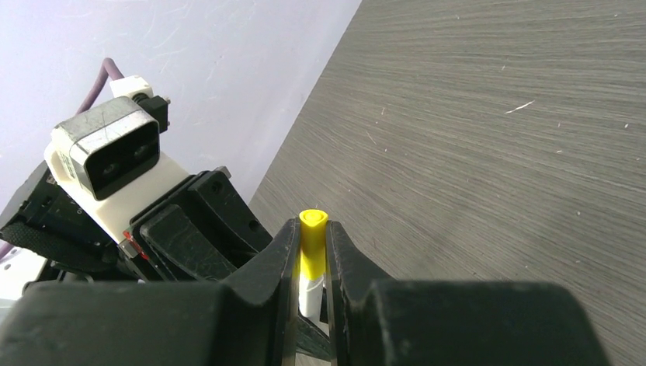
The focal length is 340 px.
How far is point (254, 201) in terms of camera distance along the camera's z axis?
26.76 inches

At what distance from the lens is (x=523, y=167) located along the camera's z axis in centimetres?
28.5

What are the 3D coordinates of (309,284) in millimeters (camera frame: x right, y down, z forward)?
(-7, 48, 161)

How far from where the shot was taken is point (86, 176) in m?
0.154

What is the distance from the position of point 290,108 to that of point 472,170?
0.469 metres

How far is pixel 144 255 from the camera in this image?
180 millimetres

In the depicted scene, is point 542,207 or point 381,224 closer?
point 542,207

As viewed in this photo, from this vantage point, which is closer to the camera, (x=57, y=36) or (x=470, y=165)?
(x=470, y=165)

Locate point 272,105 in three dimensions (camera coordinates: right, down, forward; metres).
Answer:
(-0.106, -0.161, 0.696)

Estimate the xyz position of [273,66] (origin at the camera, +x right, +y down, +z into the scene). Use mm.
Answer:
(-98, -232, 669)

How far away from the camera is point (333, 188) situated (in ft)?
1.591

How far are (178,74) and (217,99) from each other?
8.0 cm

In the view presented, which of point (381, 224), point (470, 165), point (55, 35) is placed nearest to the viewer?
point (470, 165)

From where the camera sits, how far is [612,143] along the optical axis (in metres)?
0.243

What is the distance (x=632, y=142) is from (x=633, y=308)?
11.2 cm

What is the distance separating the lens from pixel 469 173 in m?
0.324

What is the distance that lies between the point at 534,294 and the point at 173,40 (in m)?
0.669

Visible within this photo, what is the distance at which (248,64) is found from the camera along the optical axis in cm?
64.8

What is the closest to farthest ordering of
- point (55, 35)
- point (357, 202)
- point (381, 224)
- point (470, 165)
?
1. point (470, 165)
2. point (381, 224)
3. point (357, 202)
4. point (55, 35)

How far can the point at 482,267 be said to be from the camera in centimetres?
27.9

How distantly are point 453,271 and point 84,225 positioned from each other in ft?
0.953

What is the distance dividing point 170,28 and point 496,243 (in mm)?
593

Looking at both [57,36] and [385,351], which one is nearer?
[385,351]
